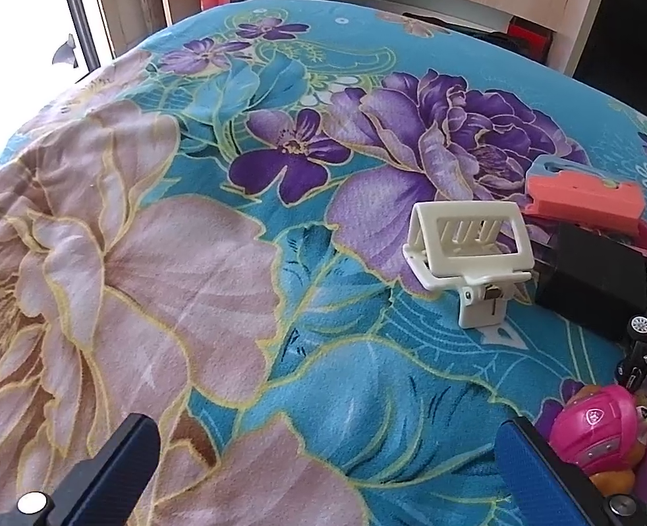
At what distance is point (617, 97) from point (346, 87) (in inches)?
45.21

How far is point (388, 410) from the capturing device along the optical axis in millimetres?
140

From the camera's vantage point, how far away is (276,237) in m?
0.189

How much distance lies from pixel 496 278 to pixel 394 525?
0.326ft

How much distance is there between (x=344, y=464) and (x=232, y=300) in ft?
0.263

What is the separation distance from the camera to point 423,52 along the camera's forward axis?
0.313 metres

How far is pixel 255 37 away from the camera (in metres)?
0.321

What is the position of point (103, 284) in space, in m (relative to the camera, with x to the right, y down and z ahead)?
(-0.101, 0.008, 0.167)

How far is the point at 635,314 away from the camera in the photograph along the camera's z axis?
140mm

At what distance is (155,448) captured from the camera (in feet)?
0.333

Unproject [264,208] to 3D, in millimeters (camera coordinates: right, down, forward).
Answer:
(-29, -27, 200)

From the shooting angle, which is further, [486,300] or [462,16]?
[462,16]

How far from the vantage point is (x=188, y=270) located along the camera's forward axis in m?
0.174

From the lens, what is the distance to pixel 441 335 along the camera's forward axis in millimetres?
159

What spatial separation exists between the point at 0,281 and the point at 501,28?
1593mm

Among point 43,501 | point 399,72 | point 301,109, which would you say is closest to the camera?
point 43,501

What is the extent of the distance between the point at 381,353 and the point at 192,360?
0.243 feet

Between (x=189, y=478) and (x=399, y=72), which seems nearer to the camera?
(x=189, y=478)

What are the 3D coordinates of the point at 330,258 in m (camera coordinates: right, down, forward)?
(0.003, -0.002, 0.181)

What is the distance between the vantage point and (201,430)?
0.435 ft

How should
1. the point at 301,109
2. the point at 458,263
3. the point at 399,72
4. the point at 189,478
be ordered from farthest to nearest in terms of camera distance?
the point at 399,72 > the point at 301,109 > the point at 458,263 > the point at 189,478

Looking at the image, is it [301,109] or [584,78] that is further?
[584,78]

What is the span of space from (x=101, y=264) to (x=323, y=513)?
0.482 feet
